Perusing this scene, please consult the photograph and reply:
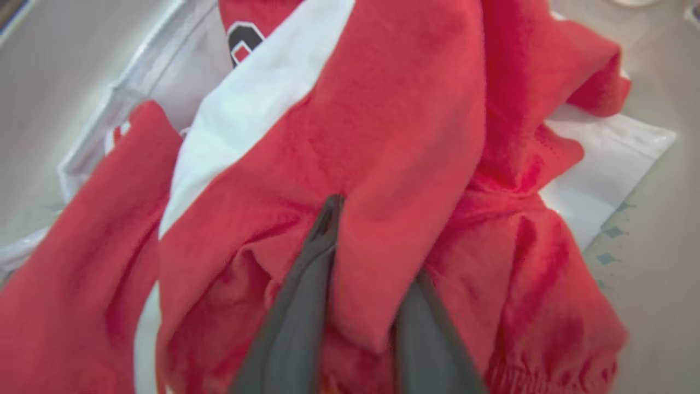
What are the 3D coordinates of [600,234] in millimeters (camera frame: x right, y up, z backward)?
(118, -23, -121)

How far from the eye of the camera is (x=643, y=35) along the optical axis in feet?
0.32

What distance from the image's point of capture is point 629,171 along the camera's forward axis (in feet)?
0.38

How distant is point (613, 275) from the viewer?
0.360 feet

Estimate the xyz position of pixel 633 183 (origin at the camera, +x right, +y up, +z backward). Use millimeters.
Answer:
(128, 1, -115)

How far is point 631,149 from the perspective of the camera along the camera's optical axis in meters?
0.12

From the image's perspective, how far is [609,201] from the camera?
12.1 centimetres

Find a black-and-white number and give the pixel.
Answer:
[244,41]

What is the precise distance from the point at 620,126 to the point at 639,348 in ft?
0.30

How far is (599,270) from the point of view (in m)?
0.12

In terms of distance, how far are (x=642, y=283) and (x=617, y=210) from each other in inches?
1.35

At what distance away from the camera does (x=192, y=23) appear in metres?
0.11

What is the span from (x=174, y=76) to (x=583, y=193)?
0.20 metres

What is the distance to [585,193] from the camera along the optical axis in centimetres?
12.5
